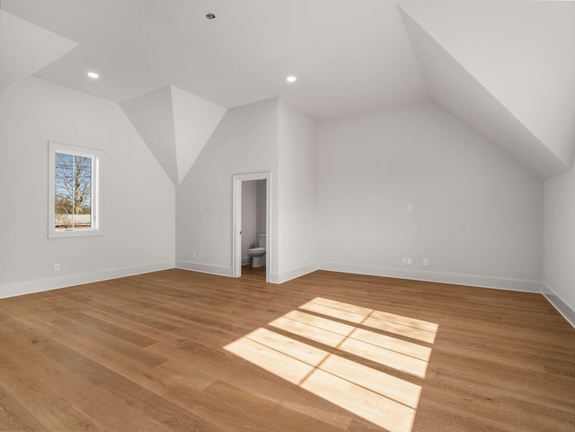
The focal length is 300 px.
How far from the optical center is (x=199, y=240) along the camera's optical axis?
6.36 metres

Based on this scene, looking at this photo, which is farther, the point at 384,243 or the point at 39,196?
the point at 384,243

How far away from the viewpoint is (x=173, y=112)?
5.18 metres

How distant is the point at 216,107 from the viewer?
574 centimetres

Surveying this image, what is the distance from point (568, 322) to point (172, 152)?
6473 millimetres

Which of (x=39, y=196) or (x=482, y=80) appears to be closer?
(x=482, y=80)

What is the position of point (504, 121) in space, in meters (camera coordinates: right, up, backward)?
(2.58, 1.12, -3.59)

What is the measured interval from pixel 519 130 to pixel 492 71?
37.4 inches

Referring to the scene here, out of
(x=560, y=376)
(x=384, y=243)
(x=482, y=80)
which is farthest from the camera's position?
(x=384, y=243)

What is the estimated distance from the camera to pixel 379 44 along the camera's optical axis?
359 cm

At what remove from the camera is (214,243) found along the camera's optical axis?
6.13 metres

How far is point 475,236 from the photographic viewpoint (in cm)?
504

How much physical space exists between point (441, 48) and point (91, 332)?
4588 mm

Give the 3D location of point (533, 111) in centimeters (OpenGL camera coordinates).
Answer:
(249, 106, -306)

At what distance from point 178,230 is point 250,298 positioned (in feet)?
10.4

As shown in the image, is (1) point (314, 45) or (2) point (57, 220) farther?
(2) point (57, 220)

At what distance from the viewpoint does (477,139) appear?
197 inches

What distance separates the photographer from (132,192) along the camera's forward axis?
5961 millimetres

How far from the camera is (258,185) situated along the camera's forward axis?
26.2 feet

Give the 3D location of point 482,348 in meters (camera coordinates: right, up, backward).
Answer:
(1.75, -1.18, -2.69)

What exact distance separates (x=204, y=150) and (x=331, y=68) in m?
3.18

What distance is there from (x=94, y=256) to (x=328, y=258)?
4.47 meters

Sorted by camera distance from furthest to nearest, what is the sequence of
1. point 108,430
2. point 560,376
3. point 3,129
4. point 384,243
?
1. point 384,243
2. point 3,129
3. point 560,376
4. point 108,430
